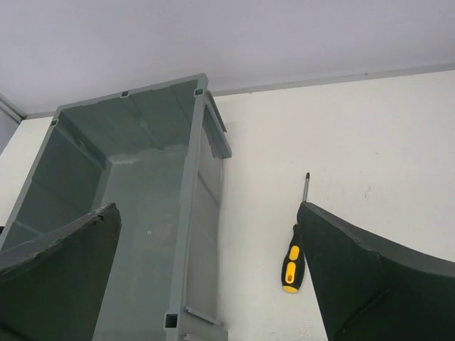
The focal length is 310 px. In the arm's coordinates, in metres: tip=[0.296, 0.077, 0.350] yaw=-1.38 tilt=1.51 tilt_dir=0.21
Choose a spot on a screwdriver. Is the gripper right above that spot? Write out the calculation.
Screwdriver: at (292, 265)
Going straight down, the gripper lands at: (285, 322)
Error right in the picture ≈ 0.022 m
Error up in the picture ≈ 0.066 m
Picture right, in the arm's axes = (cos(yaw), sin(yaw)) = (cos(-1.38), sin(-1.38)) = (0.190, -0.982)
Picture up, in the arm's axes = (-sin(yaw), cos(yaw)) = (0.982, 0.190)
Move = error right * picture right + error up * picture up = 0.022 * (0.190, -0.982) + 0.066 * (0.982, 0.190) = (0.069, -0.009) m
Goal = tip + move = (0.296, 0.077) + (0.069, -0.009) = (0.365, 0.068) m
Distance to move = sqrt(0.069^2 + (-0.009)^2) = 0.070 m
Lined up (within 0.02 m)? 0.070 >= 0.02, so no
